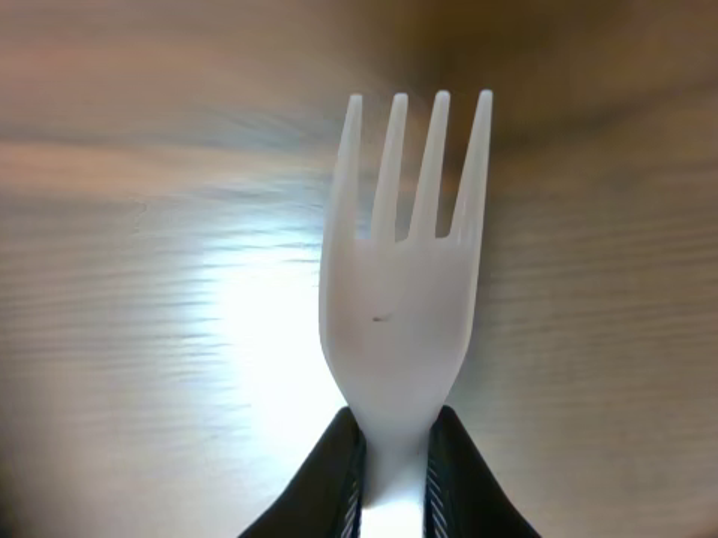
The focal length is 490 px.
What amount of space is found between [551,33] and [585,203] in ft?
0.145

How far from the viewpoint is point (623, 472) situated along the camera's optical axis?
168 millimetres

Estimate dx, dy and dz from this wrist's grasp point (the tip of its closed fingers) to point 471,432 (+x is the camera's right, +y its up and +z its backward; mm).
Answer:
(33, -22, -70)

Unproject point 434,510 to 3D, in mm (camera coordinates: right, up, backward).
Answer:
(11, -35, -70)

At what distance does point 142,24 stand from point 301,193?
0.178 feet

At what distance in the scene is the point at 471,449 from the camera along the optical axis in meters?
0.073

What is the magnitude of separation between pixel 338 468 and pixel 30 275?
0.131 m

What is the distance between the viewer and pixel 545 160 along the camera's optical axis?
123 mm

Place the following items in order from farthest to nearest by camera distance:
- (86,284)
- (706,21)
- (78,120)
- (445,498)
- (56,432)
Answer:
(56,432), (86,284), (78,120), (706,21), (445,498)

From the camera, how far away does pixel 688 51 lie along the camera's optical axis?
109 mm

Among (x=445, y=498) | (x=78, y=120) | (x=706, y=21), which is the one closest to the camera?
(x=445, y=498)

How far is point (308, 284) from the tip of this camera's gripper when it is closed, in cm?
6.2

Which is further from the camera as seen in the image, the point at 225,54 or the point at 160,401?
the point at 160,401

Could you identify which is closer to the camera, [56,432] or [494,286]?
[494,286]

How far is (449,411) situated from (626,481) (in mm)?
127

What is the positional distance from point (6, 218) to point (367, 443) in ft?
0.408

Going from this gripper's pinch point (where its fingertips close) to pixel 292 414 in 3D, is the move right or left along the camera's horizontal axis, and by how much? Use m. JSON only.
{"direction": "left", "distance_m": 0.029}

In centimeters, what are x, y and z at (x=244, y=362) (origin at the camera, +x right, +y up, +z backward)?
(-3.7, -3.0, -16.0)

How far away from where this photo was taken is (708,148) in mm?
118

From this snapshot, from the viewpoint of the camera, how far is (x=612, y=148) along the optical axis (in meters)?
0.120

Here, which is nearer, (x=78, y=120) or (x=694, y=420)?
(x=78, y=120)

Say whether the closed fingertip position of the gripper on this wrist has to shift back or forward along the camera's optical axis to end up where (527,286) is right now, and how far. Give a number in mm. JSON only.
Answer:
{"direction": "forward", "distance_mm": 44}

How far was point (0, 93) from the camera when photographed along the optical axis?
0.422 feet

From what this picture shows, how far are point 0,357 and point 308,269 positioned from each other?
0.111 metres

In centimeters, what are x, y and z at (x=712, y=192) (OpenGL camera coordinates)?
(9.4, 2.1, -12.2)

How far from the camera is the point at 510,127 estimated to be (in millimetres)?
120

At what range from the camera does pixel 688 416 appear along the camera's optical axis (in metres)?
0.154
